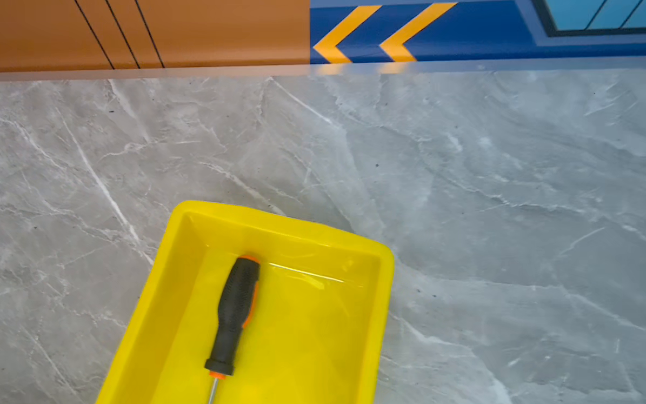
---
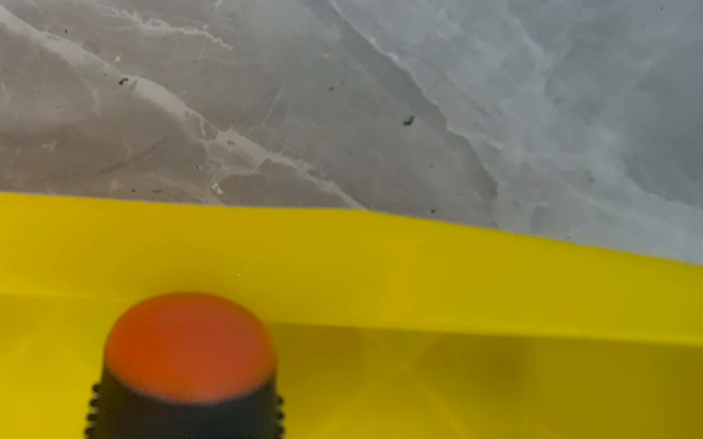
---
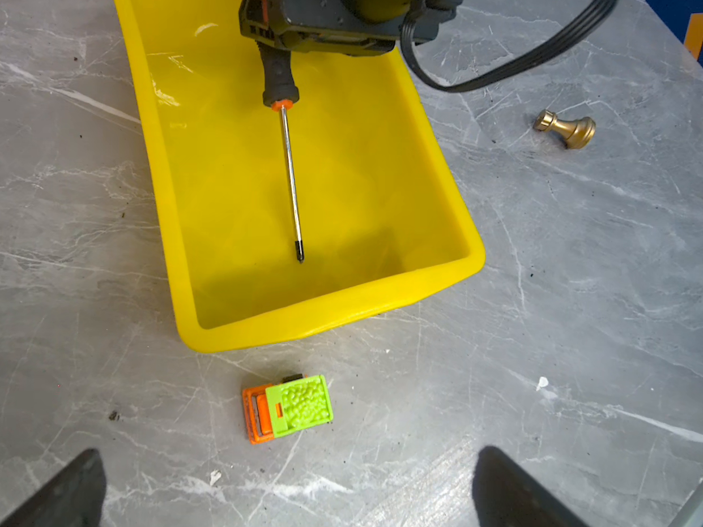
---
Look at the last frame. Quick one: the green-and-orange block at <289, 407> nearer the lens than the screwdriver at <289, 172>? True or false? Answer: true
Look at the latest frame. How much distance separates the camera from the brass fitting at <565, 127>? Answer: 400 mm
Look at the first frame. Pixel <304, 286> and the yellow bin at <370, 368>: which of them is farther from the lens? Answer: pixel <304, 286>
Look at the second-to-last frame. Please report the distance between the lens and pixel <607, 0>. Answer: 173 mm
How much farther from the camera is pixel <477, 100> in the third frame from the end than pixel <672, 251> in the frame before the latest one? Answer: 280 mm
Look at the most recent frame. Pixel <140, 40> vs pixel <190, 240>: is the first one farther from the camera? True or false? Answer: false
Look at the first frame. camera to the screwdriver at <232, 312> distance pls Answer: 292 mm
